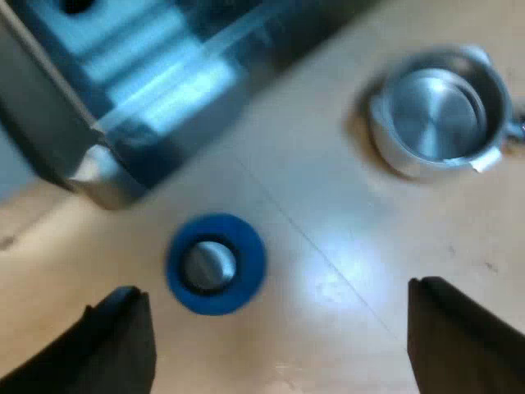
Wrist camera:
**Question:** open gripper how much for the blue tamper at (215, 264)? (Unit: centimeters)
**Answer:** 5.0 cm.

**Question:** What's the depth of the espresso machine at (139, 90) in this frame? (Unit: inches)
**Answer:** 8.3 in.

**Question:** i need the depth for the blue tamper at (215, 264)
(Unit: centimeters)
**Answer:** 25.2 cm.

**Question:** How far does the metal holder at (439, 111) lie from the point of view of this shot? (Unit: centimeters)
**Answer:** 25.2 cm.

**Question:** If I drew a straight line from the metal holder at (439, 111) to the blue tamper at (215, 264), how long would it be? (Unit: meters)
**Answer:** 0.137 m.

